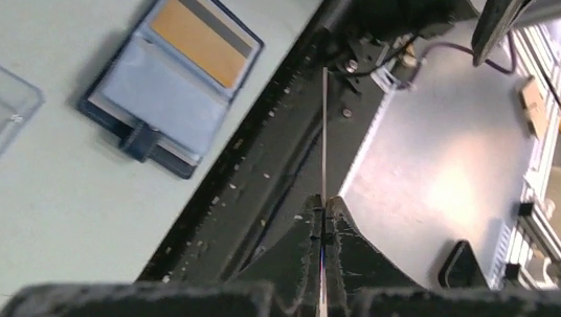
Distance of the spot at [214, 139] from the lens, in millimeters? About 399 millimeters from the camera.
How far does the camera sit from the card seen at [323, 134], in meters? Close to 0.484 meters.
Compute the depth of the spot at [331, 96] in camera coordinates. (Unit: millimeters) Roughly 500 millimeters.
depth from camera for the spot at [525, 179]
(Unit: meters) Roughly 0.791 meters from the viewpoint.
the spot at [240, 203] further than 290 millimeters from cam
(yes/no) yes
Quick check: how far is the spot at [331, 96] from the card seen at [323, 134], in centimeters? Roughly 4.7 centimeters.
